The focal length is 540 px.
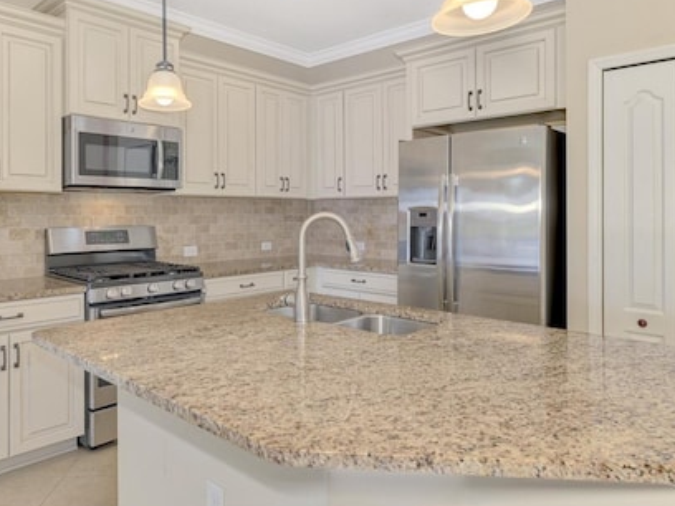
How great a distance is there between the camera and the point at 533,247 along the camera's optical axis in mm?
2936

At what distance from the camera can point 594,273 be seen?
277 cm

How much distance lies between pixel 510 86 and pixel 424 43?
2.16 ft

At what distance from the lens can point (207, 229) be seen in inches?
167

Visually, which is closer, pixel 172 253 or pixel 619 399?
pixel 619 399

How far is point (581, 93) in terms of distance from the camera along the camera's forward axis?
9.05 ft

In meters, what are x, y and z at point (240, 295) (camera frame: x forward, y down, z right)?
(3.81, 0.30, -0.69)

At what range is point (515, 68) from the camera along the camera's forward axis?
328 cm

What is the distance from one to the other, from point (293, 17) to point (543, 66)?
1.54 metres

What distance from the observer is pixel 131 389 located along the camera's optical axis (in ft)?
4.14

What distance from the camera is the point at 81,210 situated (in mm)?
3357

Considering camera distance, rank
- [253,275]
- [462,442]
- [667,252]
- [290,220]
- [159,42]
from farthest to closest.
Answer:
[290,220], [253,275], [159,42], [667,252], [462,442]

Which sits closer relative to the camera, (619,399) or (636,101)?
(619,399)

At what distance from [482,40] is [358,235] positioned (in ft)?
6.37

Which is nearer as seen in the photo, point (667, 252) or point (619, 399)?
point (619, 399)

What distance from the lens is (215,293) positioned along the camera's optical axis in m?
3.62

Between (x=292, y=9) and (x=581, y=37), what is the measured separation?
1635 millimetres

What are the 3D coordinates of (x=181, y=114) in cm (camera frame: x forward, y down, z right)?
(355, -94, -107)

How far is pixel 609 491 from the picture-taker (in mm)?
1190

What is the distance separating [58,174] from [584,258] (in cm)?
282

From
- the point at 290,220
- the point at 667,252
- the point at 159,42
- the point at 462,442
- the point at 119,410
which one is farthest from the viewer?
the point at 290,220

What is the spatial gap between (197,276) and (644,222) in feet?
7.96

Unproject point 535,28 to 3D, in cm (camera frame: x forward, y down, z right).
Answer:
(318, -129, 112)
